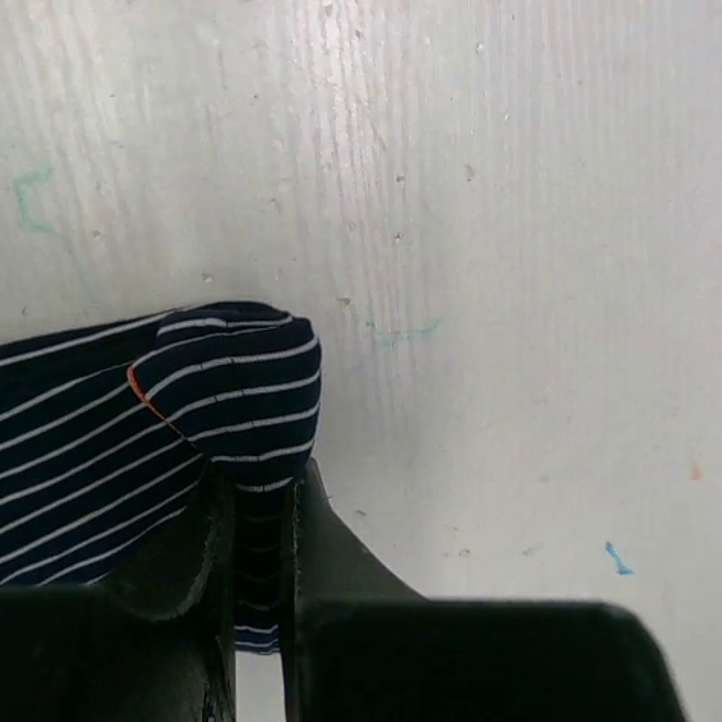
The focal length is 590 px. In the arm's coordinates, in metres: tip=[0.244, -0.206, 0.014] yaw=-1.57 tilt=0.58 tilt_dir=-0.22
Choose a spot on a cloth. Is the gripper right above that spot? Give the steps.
Cloth: at (20, 462)
Going straight down, the gripper lands at: (273, 467)
Error right in the image ≈ -0.061 m
Error up in the image ≈ 0.003 m
Image right, in the arm's axes = (cos(yaw), sin(yaw)) = (cos(-1.57), sin(-1.57)) = (0.001, -1.000)
Image up, in the arm's axes = (-sin(yaw), cos(yaw)) = (1.000, 0.001)
Move = error right × image right + error up × image up = -0.061 × (0.001, -1.000) + 0.003 × (1.000, 0.001) = (0.003, 0.061) m
New position = tip + move = (0.244, -0.206) + (0.003, 0.061) = (0.247, -0.145) m
Distance to move = √(0.003² + 0.061²) = 0.061 m
Lined up (within 0.02 m)? 0.061 ≥ 0.02, so no
